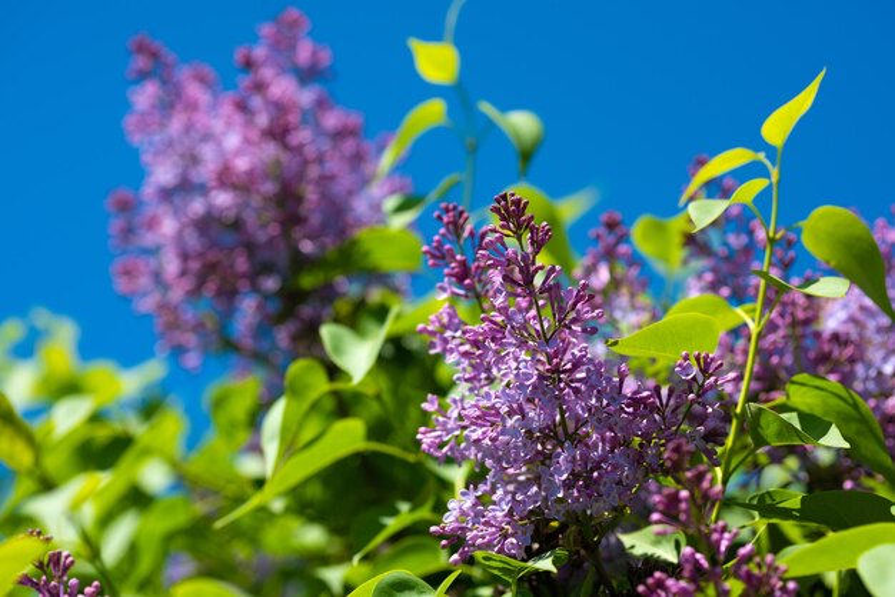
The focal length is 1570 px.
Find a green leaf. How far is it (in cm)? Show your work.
Position in the image: (315, 463)
Endpoints: (215, 523), (365, 436)
Size in the image = sqrt((365 - 215)^2 + (523 - 436)^2) = 173 px
Actual size: about 8.4 cm
Depth = focal length * actual size / size in the image = 1570 * 8.4 / 173 = 76.2 cm
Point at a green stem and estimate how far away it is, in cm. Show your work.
Position in the image: (752, 340)
Endpoints: (715, 520), (781, 149)
Size in the image = sqrt((781 - 715)^2 + (520 - 149)^2) = 377 px
Actual size: about 15.1 cm
Depth = focal length * actual size / size in the image = 1570 * 15.1 / 377 = 62.9 cm
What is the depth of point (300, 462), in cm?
75.2
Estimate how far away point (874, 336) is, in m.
0.776
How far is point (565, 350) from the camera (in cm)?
58.6
